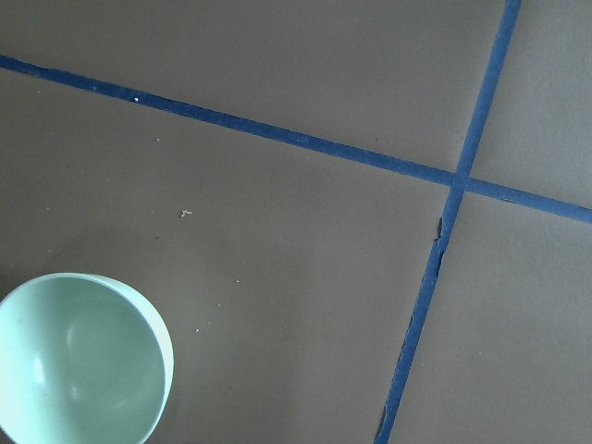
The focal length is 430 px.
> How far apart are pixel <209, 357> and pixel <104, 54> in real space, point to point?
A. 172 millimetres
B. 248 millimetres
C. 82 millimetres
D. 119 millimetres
B
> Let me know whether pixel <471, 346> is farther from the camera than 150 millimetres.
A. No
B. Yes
B
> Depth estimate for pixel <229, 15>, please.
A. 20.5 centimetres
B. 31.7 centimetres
B
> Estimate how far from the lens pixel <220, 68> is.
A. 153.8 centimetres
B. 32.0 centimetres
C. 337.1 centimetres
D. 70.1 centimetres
B
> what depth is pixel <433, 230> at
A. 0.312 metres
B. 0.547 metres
A
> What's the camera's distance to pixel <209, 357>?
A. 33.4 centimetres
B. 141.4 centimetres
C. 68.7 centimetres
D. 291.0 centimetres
A
